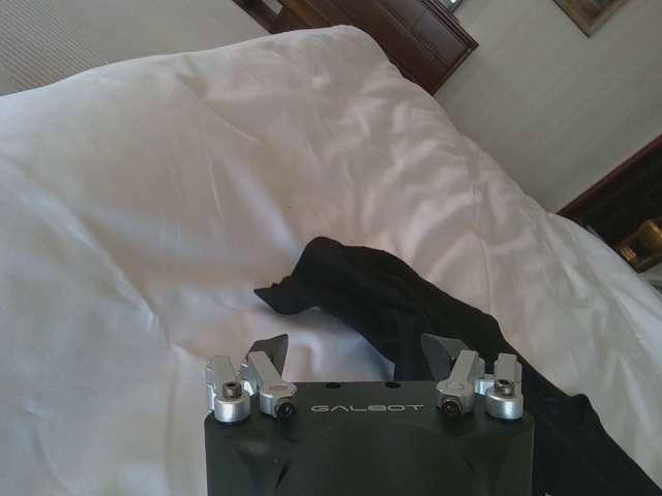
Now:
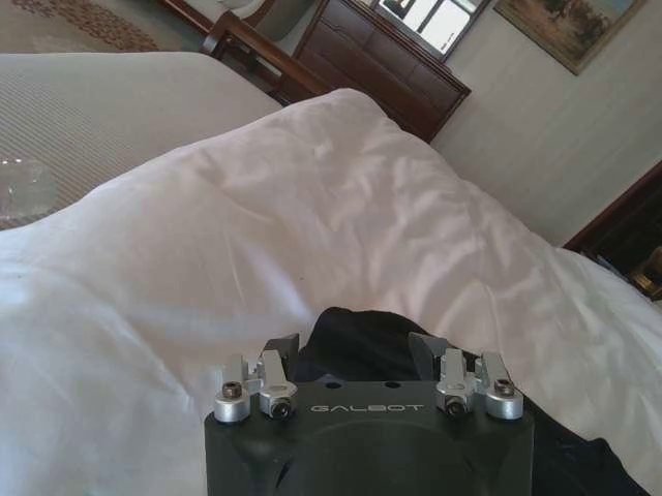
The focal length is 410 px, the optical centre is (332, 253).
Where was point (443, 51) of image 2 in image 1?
[452, 0]
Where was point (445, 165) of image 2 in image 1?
[446, 118]
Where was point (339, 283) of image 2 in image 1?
[330, 218]
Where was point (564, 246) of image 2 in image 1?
[557, 212]
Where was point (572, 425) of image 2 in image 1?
[555, 379]
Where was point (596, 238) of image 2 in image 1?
[589, 207]
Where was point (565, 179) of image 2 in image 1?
[563, 147]
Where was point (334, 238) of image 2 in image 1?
[327, 171]
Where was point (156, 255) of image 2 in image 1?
[121, 154]
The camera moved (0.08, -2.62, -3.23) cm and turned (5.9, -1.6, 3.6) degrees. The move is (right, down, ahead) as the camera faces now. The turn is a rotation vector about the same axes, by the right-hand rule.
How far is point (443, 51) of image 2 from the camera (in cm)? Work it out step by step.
In image 1: (452, 0)
Lens distortion: small
With the camera's turn undone = (452, 0) rotated by (-5.9, 1.6, -3.6) degrees = (443, 46)
Shift in y = 46 − 51 = -5 px, too small to triangulate
Depth ≈ 303.0 cm
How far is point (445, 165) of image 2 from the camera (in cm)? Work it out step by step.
In image 1: (446, 118)
Lens distortion: small
With the camera's turn undone = (446, 118) rotated by (-5.9, 1.6, -3.6) degrees = (448, 156)
Shift in y = 156 − 165 = -9 px, too small to triangulate
Depth ≈ 135.2 cm
